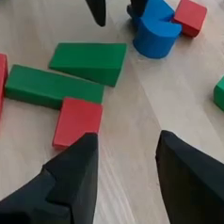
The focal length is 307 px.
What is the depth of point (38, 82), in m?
0.236
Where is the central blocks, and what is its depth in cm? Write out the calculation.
Location: (34, 84)
Edge pixels: (6, 80), (102, 101)
Span in the image = sqrt((102 - 6)**2 + (101 - 80)**2) = 98 px
Physical span ~ 7.5 cm
Depth = focal length * physical span / span in the image = 307 * 7.5 / 98 = 23.5 cm
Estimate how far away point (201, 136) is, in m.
0.252
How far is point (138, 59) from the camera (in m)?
0.289
